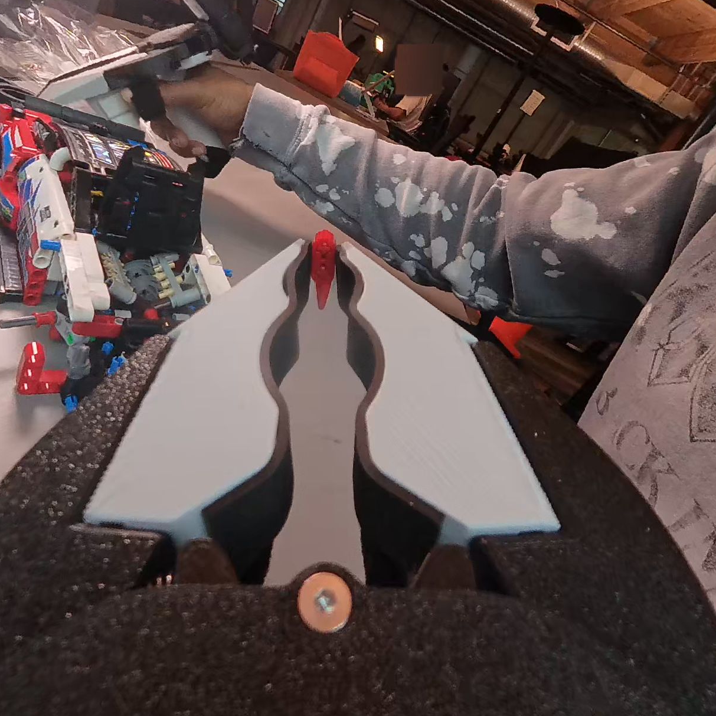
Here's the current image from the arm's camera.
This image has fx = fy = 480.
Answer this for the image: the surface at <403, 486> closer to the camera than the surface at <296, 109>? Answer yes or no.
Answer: yes
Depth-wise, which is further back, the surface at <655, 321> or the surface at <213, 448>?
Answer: the surface at <655, 321>
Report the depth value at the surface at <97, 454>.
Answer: approximately 7.2 cm
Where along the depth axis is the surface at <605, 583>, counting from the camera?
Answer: approximately 6.4 cm
